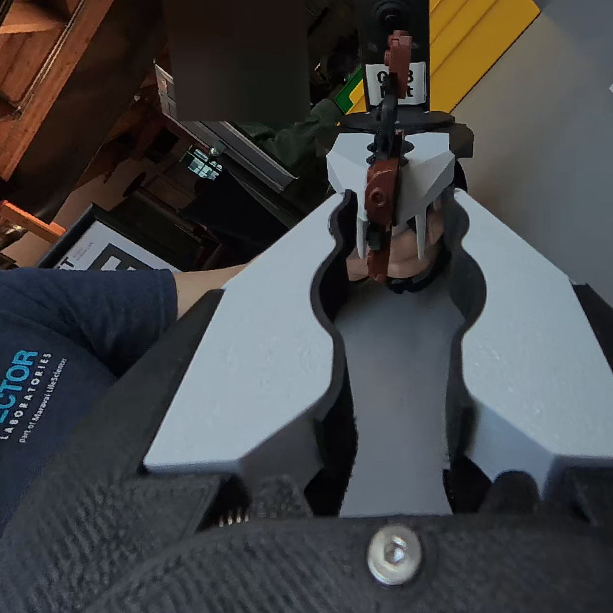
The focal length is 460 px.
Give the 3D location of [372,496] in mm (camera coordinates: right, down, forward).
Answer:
(39, 95, 258)

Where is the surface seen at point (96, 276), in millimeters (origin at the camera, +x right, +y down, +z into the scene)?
(-200, -39, 523)

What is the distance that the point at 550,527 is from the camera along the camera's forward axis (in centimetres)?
5.2

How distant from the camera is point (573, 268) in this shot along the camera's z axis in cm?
20.5

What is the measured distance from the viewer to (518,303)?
0.275ft

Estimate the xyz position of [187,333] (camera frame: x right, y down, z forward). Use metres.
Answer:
(-0.020, 0.004, 0.092)

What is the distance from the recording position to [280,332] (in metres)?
0.088

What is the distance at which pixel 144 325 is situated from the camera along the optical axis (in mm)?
505

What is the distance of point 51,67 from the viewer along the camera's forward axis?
5.263 metres

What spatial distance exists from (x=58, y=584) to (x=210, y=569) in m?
0.018

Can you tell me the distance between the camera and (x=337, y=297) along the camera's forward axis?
109mm

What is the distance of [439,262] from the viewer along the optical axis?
319mm

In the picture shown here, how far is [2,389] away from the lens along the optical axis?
16.22 inches
